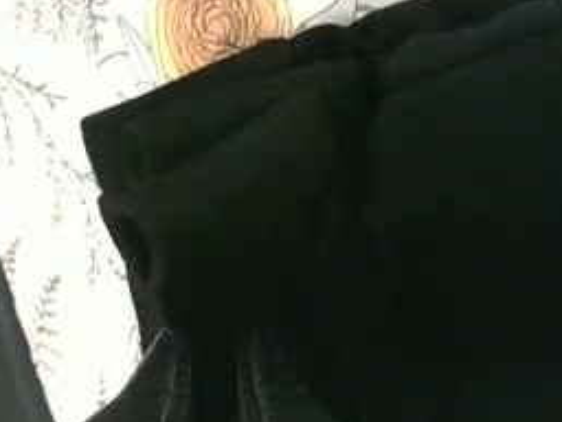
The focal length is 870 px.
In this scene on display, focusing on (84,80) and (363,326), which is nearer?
(363,326)

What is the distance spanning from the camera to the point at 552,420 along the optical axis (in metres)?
0.130

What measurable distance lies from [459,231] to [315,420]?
0.150 ft

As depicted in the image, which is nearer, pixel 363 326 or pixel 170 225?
pixel 170 225

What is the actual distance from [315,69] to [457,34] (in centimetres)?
2.4

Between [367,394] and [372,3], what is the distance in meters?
0.066

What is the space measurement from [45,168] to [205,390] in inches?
4.63

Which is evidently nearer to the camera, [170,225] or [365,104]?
[170,225]

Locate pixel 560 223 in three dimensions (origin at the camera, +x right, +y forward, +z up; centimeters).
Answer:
(3.9, 12.3, -0.2)

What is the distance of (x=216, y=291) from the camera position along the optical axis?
0.413ft

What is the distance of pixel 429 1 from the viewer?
0.141 metres

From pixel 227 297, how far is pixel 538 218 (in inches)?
1.81

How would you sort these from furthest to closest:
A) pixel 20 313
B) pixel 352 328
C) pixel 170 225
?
pixel 20 313 > pixel 352 328 > pixel 170 225

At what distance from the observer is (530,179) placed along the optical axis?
0.124 meters

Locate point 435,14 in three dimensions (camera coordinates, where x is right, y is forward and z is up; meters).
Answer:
(0.024, 0.139, 0.031)

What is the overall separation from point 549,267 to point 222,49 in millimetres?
81

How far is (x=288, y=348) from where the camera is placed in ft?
0.445

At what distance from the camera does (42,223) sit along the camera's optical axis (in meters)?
0.232

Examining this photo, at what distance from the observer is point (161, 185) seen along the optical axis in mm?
124

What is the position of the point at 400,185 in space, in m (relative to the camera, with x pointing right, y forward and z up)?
(0.019, 0.137, 0.004)

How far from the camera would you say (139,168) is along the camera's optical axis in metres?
0.134

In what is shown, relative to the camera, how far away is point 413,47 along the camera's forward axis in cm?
13.7

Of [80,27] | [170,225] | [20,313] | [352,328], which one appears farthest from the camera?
[20,313]
